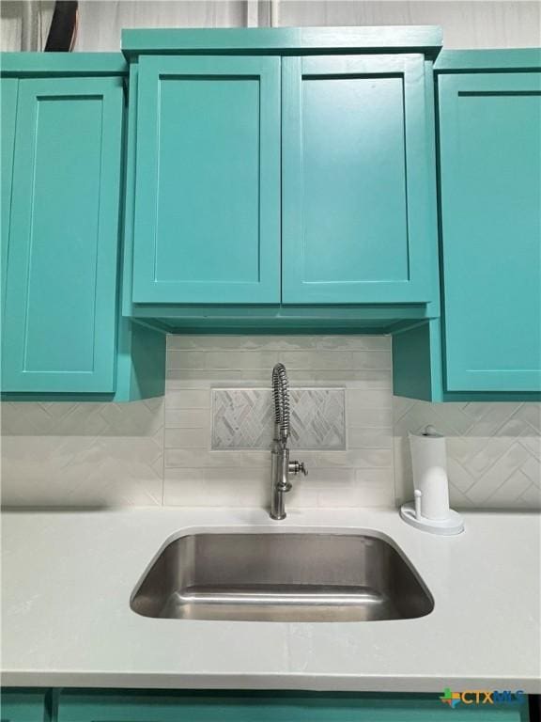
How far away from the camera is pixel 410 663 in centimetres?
55

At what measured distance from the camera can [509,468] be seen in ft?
3.84

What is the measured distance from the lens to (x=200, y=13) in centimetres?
131

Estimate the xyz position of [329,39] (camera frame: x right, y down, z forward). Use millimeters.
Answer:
(153, -838, 878)

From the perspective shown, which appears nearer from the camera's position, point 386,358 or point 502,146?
point 502,146

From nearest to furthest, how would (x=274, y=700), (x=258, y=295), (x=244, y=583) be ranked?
1. (x=274, y=700)
2. (x=258, y=295)
3. (x=244, y=583)

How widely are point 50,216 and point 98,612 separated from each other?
0.97 metres

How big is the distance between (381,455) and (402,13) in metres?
1.69

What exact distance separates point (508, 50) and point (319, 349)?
3.18 ft

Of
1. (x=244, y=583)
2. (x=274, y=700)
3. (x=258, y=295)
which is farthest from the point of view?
(x=244, y=583)

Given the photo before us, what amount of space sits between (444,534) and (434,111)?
1197mm

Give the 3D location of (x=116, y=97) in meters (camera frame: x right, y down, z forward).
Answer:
(-0.43, -0.74, 0.94)

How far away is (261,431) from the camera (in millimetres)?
1180

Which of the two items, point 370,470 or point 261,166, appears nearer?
point 261,166

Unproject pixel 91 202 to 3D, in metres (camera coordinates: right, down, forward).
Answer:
(-0.50, -0.44, 0.93)

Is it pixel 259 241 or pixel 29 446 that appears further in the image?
pixel 29 446

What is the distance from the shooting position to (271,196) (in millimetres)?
875

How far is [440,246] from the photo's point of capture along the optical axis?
3.02 ft

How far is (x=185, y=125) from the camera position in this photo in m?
0.89

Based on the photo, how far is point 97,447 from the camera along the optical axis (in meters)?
1.19

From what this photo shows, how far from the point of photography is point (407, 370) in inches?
42.3

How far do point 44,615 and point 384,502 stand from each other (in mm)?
978

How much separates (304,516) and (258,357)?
1.82 feet
